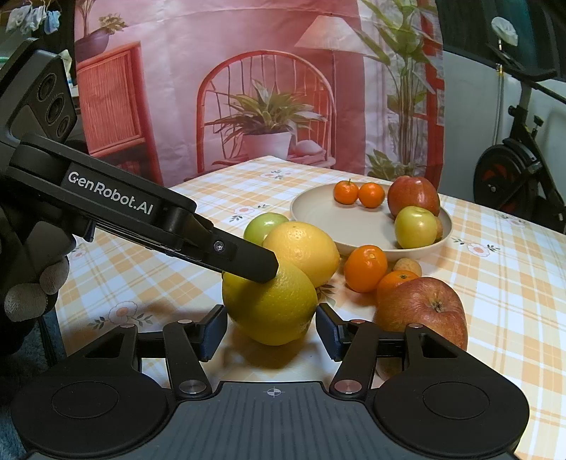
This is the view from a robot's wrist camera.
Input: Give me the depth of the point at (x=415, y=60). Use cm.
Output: 64.7 centimetres.
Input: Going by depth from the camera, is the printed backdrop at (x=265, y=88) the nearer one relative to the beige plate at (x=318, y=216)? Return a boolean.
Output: False
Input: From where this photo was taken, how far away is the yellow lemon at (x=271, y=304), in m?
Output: 0.129 metres or so.
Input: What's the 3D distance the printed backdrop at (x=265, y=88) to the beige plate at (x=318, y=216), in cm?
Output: The distance is about 50.8 centimetres.
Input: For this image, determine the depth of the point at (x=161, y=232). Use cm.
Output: The depth is 8.9 centimetres.
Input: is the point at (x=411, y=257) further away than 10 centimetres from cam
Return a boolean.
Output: True
